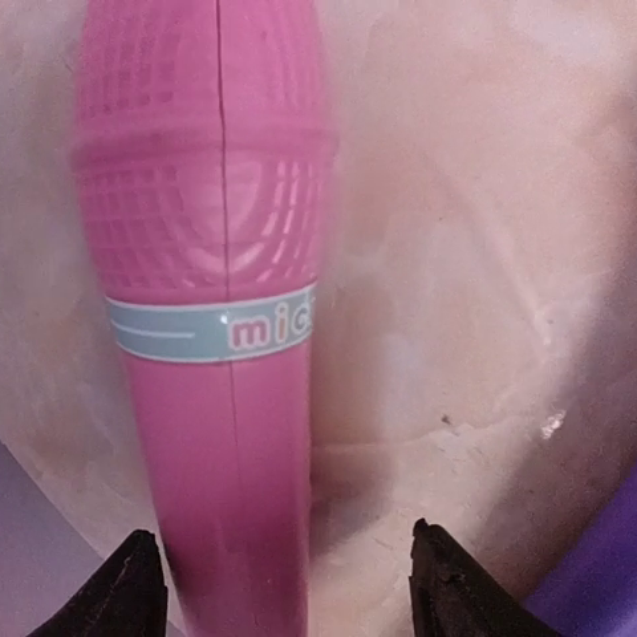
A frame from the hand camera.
offset to the pink microphone at (205, 149), gripper frame	0.011m to the left, 0.081m up, 0.001m forward
